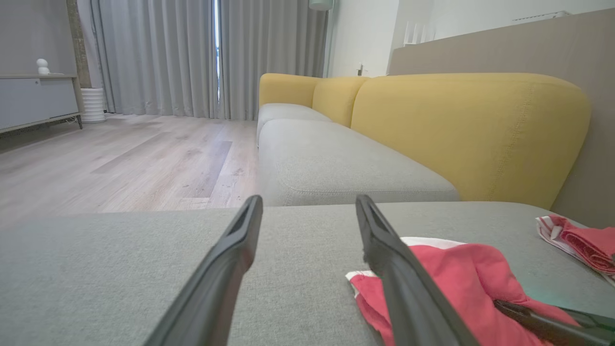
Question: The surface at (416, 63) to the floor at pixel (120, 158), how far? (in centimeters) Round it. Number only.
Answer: 204

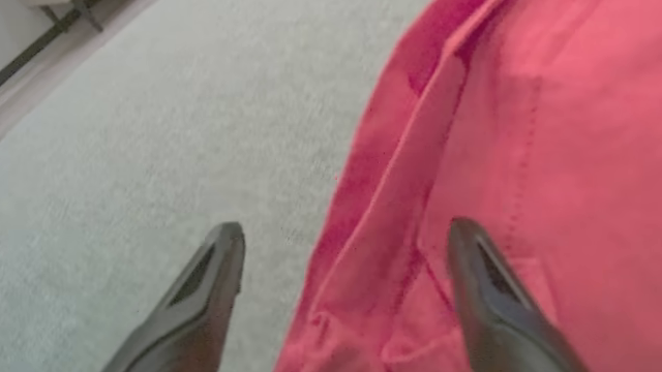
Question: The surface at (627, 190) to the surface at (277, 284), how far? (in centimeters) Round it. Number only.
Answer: 11

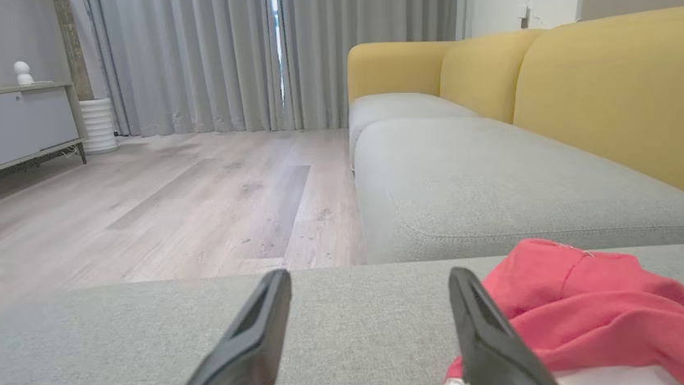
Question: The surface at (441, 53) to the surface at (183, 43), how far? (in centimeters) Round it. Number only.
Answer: 209

